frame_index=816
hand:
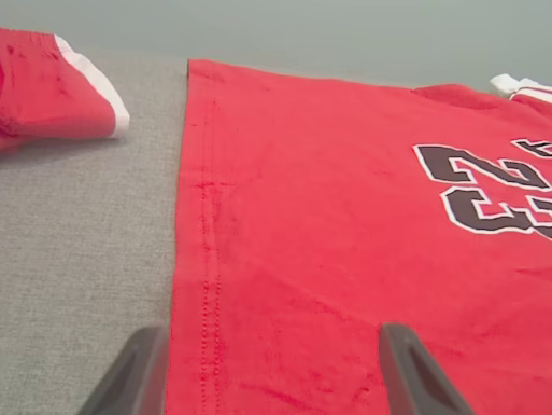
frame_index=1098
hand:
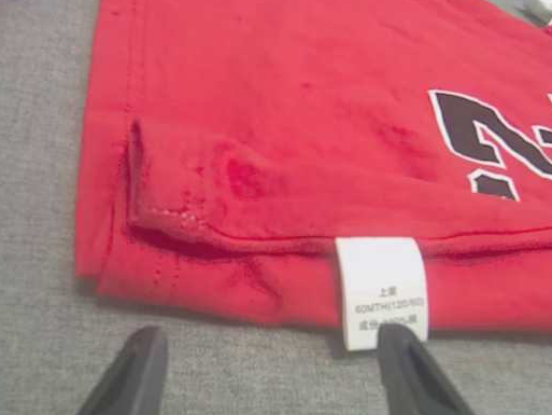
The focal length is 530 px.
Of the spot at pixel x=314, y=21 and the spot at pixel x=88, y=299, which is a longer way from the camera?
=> The spot at pixel x=314, y=21.
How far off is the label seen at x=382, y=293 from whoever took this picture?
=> Approximately 142 millimetres.
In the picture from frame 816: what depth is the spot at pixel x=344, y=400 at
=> Approximately 173 millimetres.
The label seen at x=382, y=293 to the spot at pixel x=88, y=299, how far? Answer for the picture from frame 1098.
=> Approximately 77 millimetres.
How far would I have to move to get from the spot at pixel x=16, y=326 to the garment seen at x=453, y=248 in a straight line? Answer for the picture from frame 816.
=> Approximately 190 millimetres.
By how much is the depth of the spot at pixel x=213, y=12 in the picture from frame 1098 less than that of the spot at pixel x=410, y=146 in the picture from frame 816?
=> 106 millimetres.
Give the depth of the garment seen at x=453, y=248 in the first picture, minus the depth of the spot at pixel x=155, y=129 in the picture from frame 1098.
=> 113 millimetres.
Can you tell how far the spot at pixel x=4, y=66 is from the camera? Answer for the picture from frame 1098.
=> Approximately 174 millimetres.
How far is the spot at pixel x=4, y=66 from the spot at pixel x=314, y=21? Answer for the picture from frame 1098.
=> Approximately 133 millimetres.
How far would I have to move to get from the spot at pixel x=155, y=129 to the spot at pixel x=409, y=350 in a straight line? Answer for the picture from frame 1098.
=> Approximately 84 millimetres.
